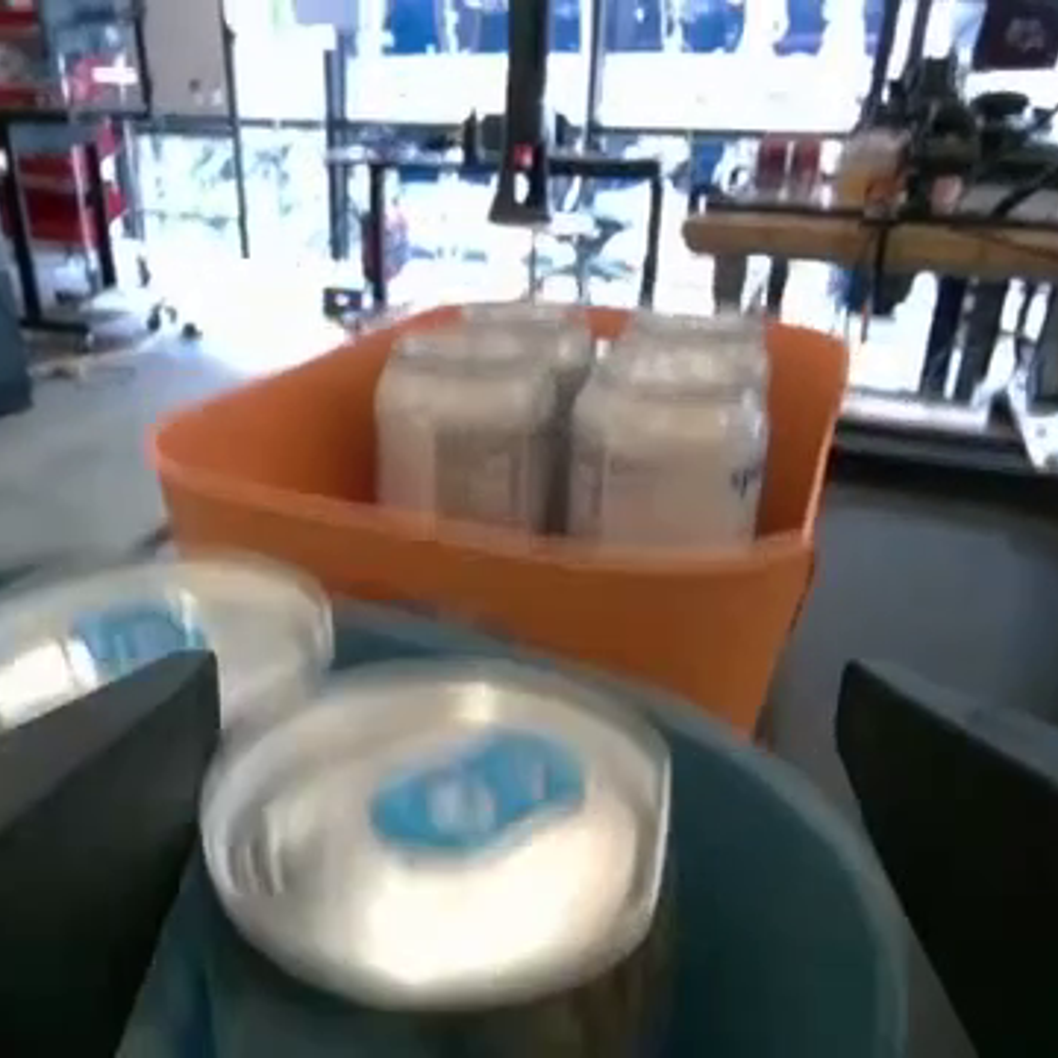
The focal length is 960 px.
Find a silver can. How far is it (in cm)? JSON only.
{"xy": [468, 386], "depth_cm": 32.0}
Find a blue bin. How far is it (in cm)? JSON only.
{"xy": [786, 936], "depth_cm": 12.7}
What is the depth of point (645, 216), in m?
4.373
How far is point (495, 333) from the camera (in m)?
0.363
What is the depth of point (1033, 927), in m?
0.076
